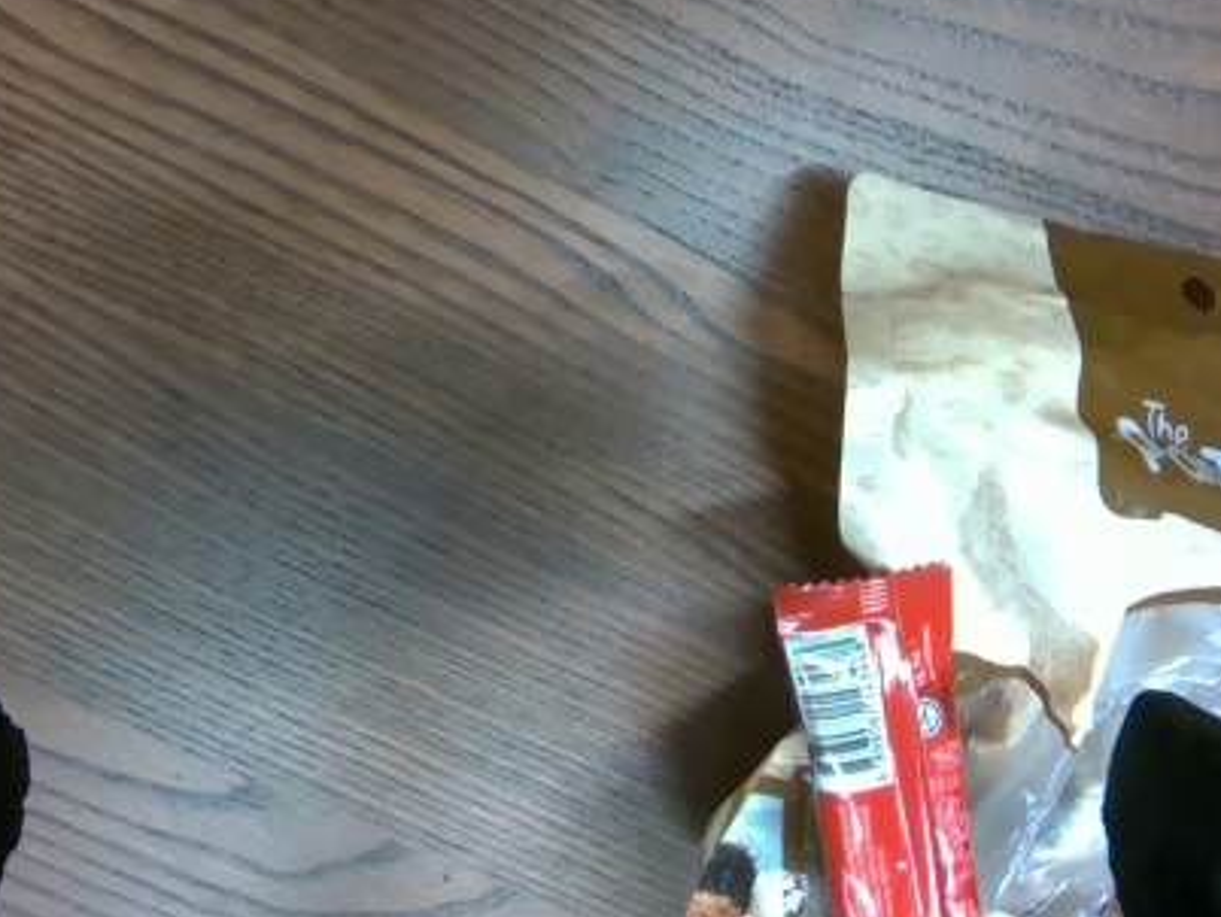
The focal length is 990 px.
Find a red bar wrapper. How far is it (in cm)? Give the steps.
Location: (861, 627)
Endpoints: (814, 769), (962, 756)
Span in pixels = √((962 - 814)² + (769 - 756)²) = 149 px
Physical span ≈ 2.9 cm
Distance from the camera = focal length × physical span / span in pixels = 990 × 2.9 / 149 = 19.3 cm
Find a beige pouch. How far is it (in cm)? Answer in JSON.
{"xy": [1143, 426], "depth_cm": 18.7}
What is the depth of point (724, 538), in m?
0.230
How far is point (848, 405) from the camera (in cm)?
19.0
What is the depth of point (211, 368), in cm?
21.7
